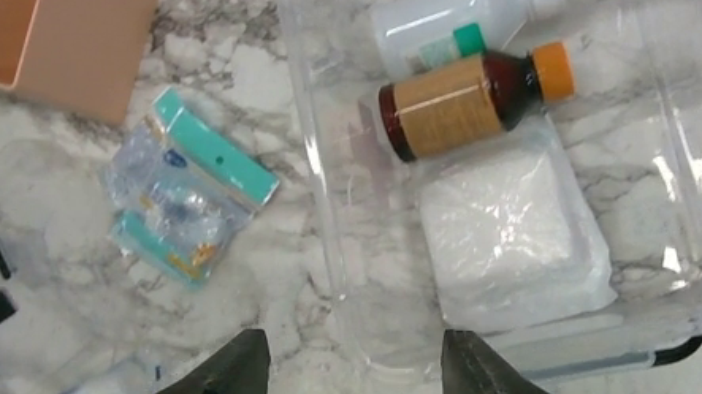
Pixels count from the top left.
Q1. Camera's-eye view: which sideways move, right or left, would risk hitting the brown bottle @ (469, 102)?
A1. right

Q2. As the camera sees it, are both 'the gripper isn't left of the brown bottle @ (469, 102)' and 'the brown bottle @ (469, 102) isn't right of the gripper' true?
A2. no

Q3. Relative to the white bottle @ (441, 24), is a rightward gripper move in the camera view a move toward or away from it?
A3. toward

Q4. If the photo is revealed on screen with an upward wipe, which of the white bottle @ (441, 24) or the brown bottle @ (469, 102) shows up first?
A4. the brown bottle

